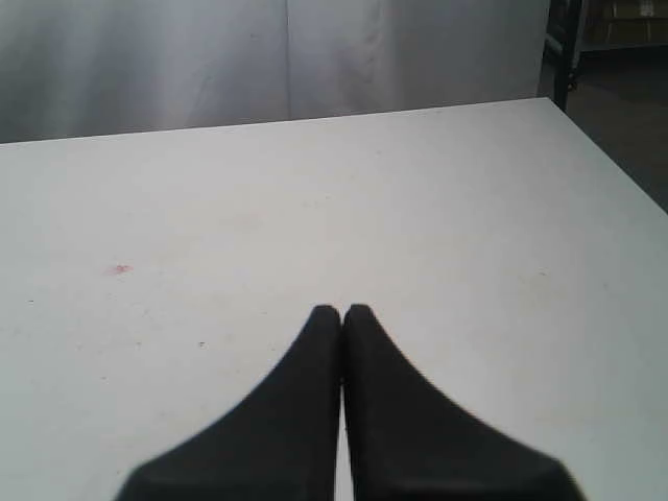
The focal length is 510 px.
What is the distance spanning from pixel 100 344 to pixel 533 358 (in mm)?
294

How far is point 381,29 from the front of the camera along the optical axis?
2.417 feet

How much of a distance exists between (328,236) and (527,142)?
0.266 metres

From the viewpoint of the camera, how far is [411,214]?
469 millimetres

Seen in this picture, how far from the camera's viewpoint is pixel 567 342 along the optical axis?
340mm

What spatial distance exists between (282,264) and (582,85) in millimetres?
2305

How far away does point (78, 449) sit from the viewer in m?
0.300

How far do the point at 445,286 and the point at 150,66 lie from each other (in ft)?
1.922

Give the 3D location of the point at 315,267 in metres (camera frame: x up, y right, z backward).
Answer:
(-0.031, -0.014, -0.418)

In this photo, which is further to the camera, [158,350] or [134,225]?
[134,225]

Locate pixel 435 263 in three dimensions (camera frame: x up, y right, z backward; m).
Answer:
(-0.027, 0.083, -0.413)

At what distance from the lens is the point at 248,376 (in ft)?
1.098

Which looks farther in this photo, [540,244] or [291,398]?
[540,244]

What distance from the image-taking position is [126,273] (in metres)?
0.426

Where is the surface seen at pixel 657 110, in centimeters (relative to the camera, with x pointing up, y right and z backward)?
(47.3, 128.4, -205.7)

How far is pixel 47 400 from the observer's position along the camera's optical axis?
32.9 cm

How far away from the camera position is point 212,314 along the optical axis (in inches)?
15.06

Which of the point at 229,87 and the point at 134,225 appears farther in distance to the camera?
the point at 229,87

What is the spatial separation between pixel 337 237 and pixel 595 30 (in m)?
2.391

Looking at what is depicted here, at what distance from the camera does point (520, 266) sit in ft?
1.321

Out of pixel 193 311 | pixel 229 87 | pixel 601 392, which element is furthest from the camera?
pixel 229 87

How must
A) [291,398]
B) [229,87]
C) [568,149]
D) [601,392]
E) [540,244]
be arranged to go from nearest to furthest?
1. [291,398]
2. [601,392]
3. [540,244]
4. [568,149]
5. [229,87]

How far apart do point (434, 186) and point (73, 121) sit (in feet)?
1.931
